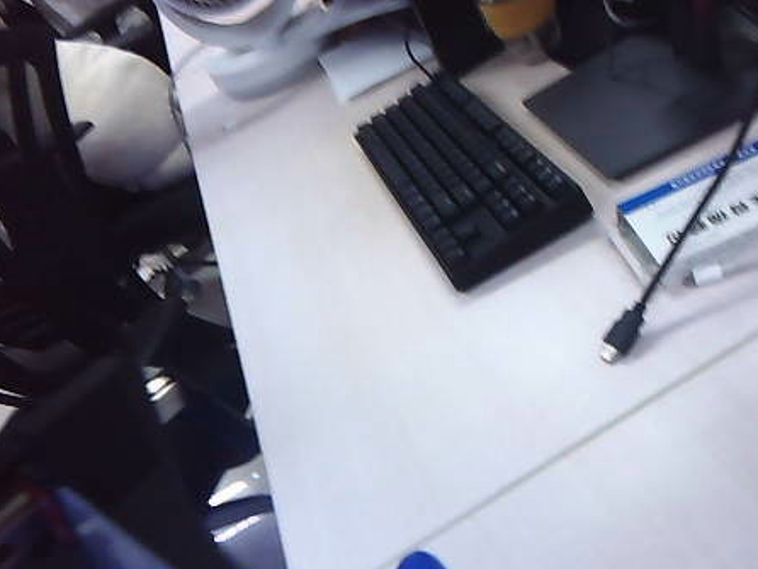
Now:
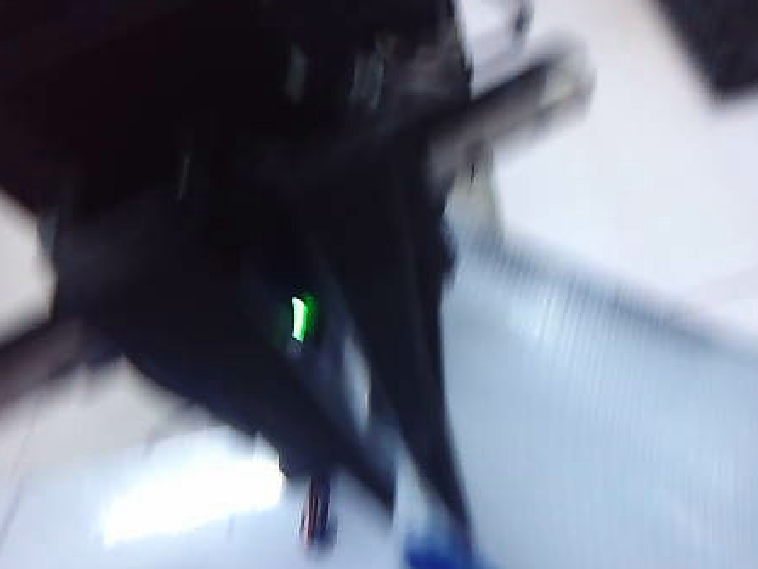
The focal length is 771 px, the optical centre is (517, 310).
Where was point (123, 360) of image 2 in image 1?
moved
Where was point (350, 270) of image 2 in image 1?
moved
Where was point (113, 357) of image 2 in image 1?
moved
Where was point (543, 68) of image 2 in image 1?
moved
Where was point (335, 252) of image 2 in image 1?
moved
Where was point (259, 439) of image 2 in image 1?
moved
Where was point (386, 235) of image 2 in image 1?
moved
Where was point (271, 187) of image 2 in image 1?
moved
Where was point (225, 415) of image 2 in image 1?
moved
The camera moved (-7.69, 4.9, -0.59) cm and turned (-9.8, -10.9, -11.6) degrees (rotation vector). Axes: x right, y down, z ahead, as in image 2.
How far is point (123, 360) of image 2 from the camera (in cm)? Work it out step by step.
Match in image 1: it moved, so can't triangulate
Depth by eye ≈ 14.2 cm
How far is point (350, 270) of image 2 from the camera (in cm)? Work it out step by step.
Match in image 1: it moved, so can't triangulate
Depth by eye ≈ 16.3 cm
